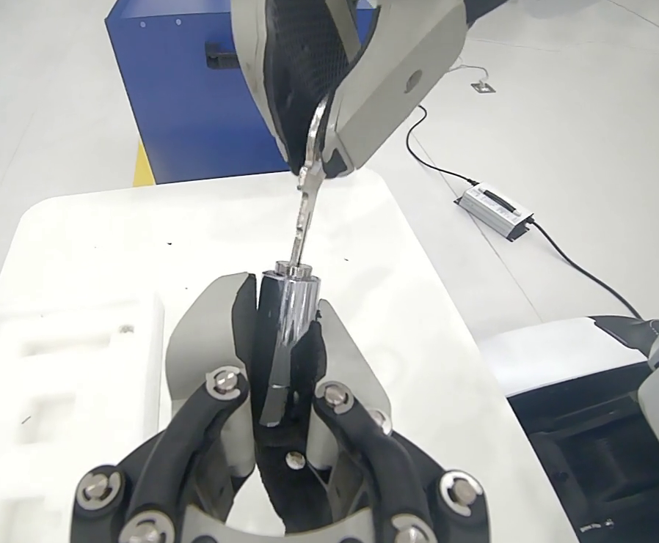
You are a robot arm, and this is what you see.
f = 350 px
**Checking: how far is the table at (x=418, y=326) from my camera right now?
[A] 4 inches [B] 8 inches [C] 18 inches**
C

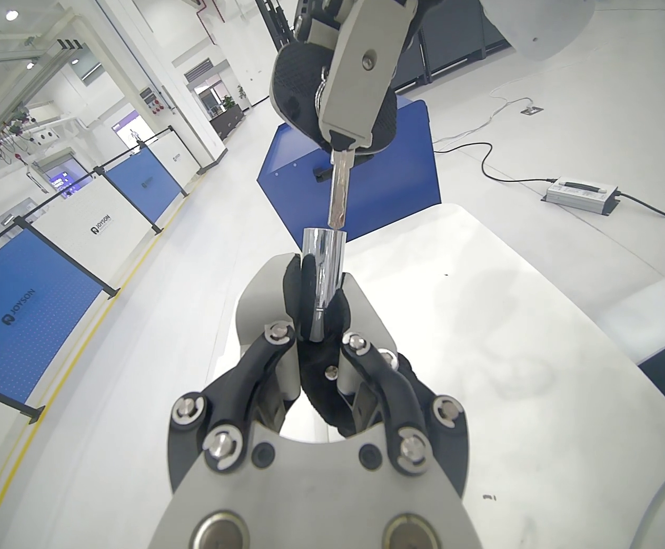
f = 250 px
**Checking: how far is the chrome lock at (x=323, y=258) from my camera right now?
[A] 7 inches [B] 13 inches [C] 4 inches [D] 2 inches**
C

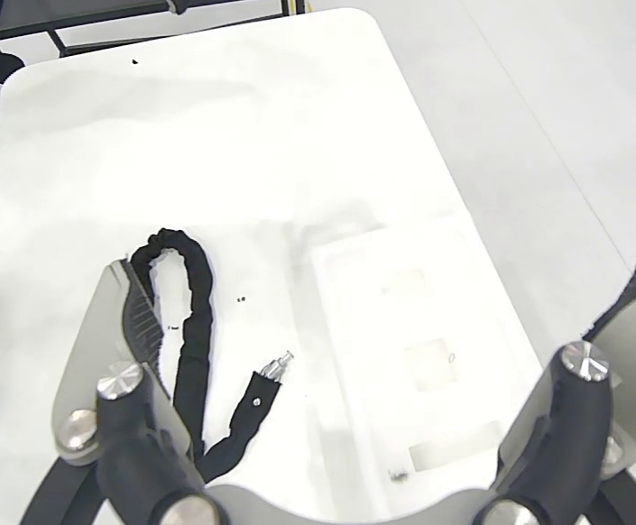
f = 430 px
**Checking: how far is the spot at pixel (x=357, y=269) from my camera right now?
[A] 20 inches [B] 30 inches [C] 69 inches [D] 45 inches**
A

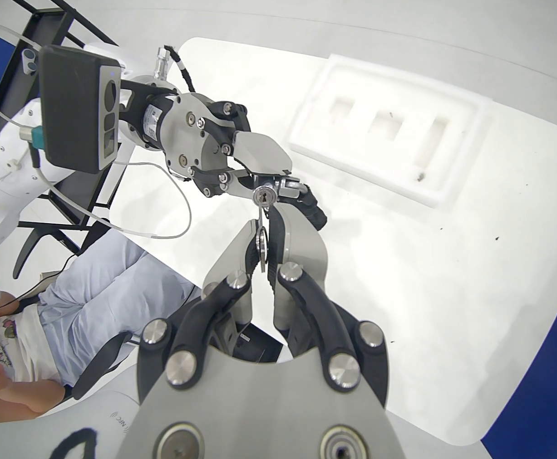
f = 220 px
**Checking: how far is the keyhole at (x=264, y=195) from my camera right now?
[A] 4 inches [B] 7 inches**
B

